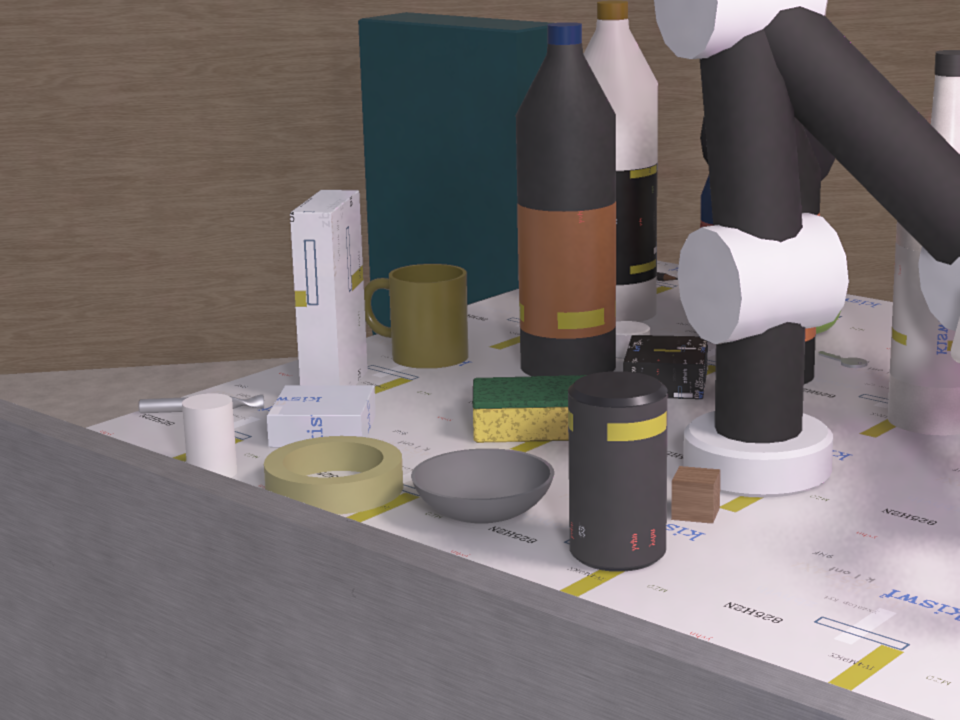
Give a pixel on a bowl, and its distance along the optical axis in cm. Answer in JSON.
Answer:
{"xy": [482, 482], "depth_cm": 129.5}

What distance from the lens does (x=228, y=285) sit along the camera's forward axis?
4691mm

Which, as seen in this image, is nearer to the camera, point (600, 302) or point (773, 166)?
point (773, 166)

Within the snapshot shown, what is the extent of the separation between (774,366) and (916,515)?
0.147 meters

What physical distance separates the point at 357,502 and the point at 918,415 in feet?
1.525

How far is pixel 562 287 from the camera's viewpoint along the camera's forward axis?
152.5 centimetres

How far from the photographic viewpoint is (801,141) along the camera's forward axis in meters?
1.471

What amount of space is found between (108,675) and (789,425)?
1.837 feet

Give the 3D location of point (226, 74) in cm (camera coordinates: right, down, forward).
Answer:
(-66.3, -74.6, 452.5)

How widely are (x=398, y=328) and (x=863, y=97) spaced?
532 millimetres

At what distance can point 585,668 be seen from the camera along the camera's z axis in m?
0.708

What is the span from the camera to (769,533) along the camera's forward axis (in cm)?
121.2

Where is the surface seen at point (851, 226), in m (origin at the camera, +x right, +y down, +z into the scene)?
(1.042, -0.374, 4.854)

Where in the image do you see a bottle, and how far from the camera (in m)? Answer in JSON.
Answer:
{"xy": [566, 215], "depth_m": 1.505}

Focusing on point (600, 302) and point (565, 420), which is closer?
point (565, 420)

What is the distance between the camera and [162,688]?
3.035ft

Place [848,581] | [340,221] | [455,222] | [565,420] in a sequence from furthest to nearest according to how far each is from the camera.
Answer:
[455,222], [340,221], [565,420], [848,581]

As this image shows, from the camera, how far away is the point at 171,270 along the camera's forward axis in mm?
4660

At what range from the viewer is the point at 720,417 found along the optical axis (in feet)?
4.267
